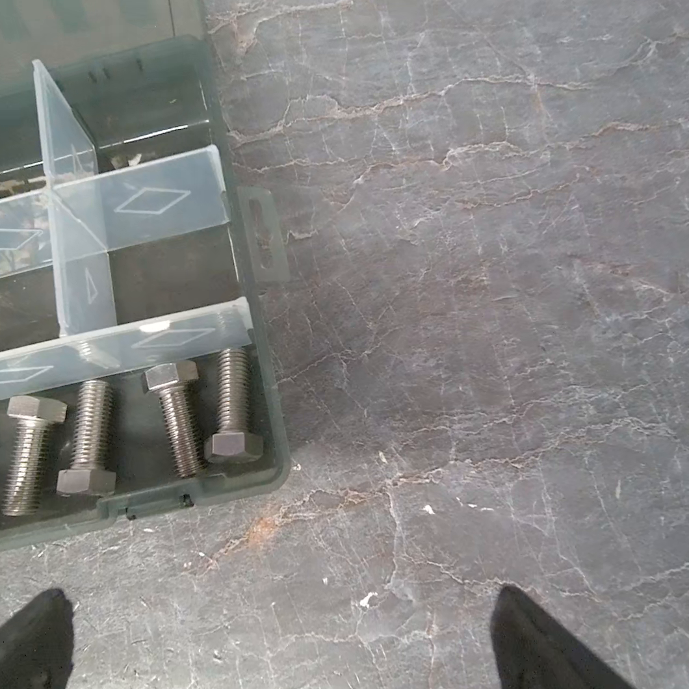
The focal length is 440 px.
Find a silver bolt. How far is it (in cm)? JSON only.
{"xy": [86, 478], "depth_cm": 19.0}
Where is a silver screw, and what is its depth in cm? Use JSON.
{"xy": [39, 413], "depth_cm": 19.8}
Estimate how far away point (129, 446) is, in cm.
21.7
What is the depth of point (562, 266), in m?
0.222
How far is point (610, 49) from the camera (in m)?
0.245
